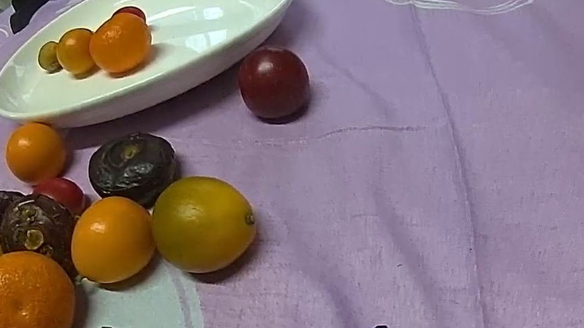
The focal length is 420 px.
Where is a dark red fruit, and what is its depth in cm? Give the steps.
Pixel: (275, 85)
Opposite edges: (238, 83), (308, 83)
Apparent size = 308 - 238 = 70 px
Real size ~ 3.7 cm
Distance = focal length * real size / apparent size = 420 * 3.7 / 70 = 22.2 cm
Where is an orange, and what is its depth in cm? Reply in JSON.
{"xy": [26, 294], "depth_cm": 14.7}
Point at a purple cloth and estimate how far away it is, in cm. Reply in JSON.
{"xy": [517, 174], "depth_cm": 16.0}
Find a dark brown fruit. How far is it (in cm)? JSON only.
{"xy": [135, 165], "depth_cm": 19.4}
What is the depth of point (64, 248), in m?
0.18
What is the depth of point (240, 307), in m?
0.16
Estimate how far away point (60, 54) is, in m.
0.29
